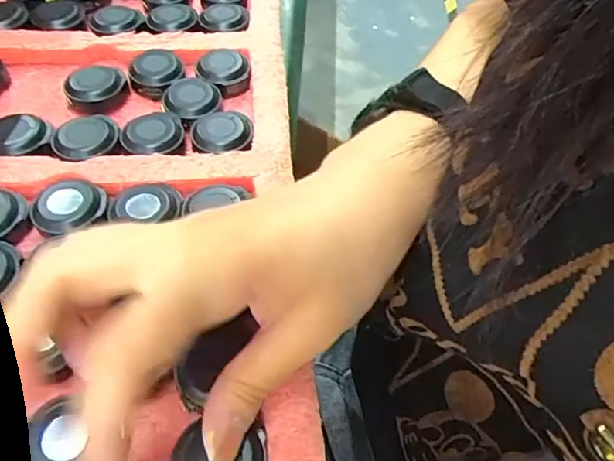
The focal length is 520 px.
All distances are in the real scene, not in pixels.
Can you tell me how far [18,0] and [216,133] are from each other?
6.74 inches

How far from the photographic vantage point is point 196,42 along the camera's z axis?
293 millimetres

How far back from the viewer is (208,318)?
0.14m

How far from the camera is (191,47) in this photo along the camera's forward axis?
29.0cm

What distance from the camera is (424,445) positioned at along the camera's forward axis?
23.5 cm

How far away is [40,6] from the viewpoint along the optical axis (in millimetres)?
309

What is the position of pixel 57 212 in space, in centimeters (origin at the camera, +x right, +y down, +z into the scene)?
(-10.4, -0.8, 21.6)

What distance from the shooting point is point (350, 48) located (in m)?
1.65

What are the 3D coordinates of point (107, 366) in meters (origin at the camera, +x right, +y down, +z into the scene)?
(-0.049, 0.033, 0.127)

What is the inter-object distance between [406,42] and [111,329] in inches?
69.00

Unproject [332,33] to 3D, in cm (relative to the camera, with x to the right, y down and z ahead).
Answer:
(8.2, -62.6, 165.1)

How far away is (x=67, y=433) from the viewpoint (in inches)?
6.34

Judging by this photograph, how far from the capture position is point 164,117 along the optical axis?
0.834 ft

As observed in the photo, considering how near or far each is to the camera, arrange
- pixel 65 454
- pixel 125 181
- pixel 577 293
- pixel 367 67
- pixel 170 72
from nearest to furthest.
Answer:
pixel 577 293, pixel 65 454, pixel 125 181, pixel 170 72, pixel 367 67

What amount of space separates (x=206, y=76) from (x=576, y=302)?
212mm

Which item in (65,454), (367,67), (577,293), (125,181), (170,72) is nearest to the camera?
(577,293)

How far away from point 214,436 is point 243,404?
0.49 inches

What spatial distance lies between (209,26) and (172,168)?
0.11 metres

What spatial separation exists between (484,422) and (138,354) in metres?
0.15

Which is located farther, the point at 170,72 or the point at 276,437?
the point at 170,72

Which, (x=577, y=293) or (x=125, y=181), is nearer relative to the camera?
(x=577, y=293)

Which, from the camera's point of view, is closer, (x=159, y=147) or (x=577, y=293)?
(x=577, y=293)

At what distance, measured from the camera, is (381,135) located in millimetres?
211
